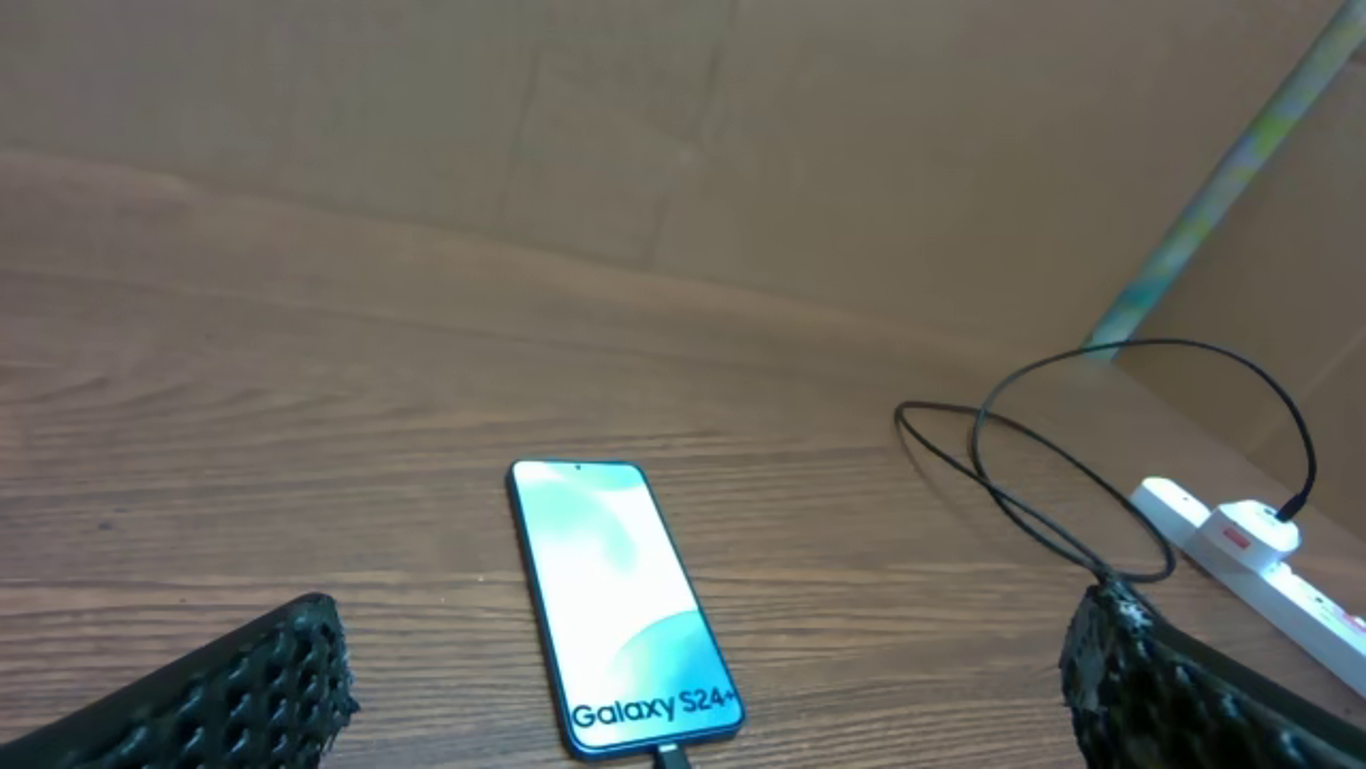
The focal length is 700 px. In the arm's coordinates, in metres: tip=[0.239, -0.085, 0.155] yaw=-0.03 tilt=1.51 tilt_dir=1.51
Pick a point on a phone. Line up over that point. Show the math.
Phone: pixel (622, 599)
Going straight down, the gripper lands: below the picture
Offset right in the picture ≈ 0.032 m
Offset up in the picture ≈ 0.154 m
Picture right, in the arm's axes = (cos(yaw), sin(yaw)) = (cos(-0.03), sin(-0.03)) = (1.000, -0.030)
Picture up, in the arm's axes = (-sin(yaw), cos(yaw)) = (0.030, 1.000)
Move = offset right × picture right + offset up × picture up = 0.032 × (1.000, -0.030) + 0.154 × (0.030, 1.000) = (0.037, 0.153) m
New position = tip + move = (0.239, -0.085) + (0.037, 0.153) = (0.276, 0.068) m
Distance to move = √(0.037² + 0.153²) = 0.157 m
Already lined up (within 0.02 m)? 0.157 ≥ 0.02, so no
